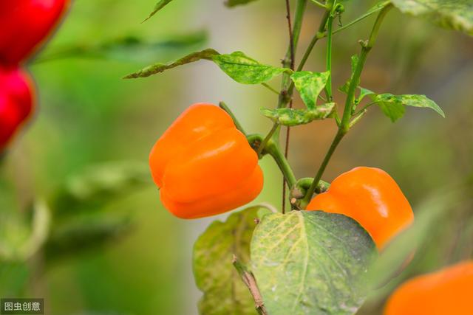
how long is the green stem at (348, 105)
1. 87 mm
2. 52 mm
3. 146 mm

3

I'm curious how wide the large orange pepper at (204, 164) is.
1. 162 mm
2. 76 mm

2

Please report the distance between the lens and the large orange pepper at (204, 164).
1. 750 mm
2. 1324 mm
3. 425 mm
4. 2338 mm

1

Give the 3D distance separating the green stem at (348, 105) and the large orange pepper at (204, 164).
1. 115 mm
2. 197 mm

1

